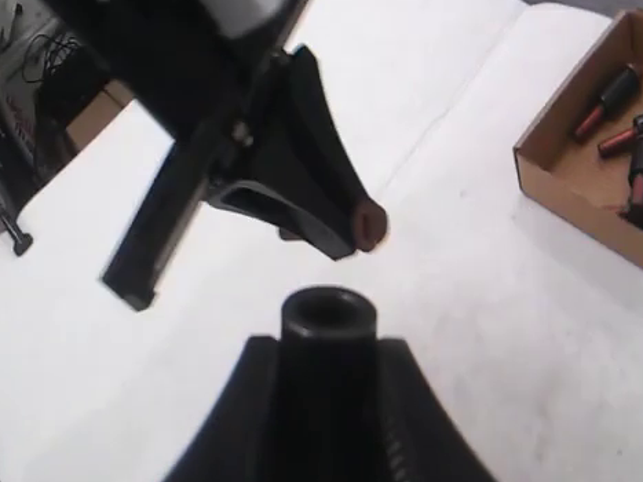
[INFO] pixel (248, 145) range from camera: 0.27 meters
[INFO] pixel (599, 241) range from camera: 0.44 meters
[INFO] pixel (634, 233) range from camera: 0.41 meters
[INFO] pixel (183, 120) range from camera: 0.25 meters
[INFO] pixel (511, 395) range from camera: 0.41 meters
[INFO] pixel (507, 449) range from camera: 0.39 meters
